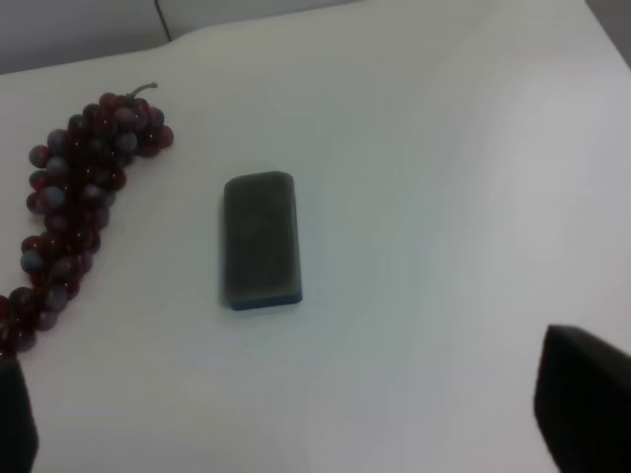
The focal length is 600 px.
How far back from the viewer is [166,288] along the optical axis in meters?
0.43

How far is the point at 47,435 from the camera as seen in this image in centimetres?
38.0

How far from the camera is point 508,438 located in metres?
0.35

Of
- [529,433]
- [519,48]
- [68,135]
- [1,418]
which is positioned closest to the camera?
[1,418]

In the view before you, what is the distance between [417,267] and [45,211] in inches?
10.29

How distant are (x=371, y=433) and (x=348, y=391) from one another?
2.9 centimetres

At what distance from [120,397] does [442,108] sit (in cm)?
33.1

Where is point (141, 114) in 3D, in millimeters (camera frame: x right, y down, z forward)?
(-139, -104, 469)

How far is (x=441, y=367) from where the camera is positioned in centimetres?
37.9

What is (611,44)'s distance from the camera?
525 millimetres

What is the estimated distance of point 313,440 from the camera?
0.36 metres

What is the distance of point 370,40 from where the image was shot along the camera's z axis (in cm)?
56.0

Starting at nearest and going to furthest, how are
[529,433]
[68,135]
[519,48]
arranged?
[529,433], [68,135], [519,48]

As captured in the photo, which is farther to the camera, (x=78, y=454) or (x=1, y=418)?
(x=78, y=454)

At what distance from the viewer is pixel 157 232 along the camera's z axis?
460mm

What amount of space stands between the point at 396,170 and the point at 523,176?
0.09 m

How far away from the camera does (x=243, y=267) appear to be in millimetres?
414

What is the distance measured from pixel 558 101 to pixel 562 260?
6.09 inches

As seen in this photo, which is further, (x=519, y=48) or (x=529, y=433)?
(x=519, y=48)

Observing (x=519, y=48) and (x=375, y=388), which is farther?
(x=519, y=48)

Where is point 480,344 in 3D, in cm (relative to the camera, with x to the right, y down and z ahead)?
(10.1, 6.0, 38.5)

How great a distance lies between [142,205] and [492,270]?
0.27 metres

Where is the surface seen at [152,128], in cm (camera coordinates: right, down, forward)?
(-13.4, -9.5, 48.0)
